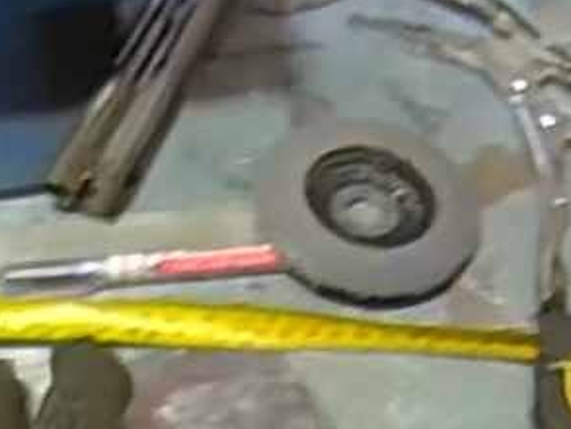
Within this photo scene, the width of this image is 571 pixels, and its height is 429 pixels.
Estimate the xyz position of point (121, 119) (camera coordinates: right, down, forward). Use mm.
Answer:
(-69, -40, 532)

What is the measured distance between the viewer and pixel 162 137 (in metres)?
0.551

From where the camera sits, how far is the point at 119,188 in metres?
0.518

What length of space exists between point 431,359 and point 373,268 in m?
0.044

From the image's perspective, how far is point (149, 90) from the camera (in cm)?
54.7

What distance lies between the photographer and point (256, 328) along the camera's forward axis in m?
0.498

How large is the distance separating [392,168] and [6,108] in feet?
0.603

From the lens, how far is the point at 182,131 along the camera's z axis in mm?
560

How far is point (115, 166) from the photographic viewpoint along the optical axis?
0.521 metres

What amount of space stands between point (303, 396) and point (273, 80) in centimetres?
16.3

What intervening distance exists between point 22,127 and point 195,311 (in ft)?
0.458

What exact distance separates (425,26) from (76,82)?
0.547 feet

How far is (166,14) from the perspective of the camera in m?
0.577

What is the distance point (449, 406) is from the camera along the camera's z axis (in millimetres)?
484

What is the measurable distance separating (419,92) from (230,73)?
8.7 centimetres

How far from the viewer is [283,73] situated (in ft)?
1.912

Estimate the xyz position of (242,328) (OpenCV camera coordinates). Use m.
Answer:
(-0.017, 0.045, 0.499)

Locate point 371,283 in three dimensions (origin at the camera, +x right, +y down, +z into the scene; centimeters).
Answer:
(3.4, 2.8, 50.1)
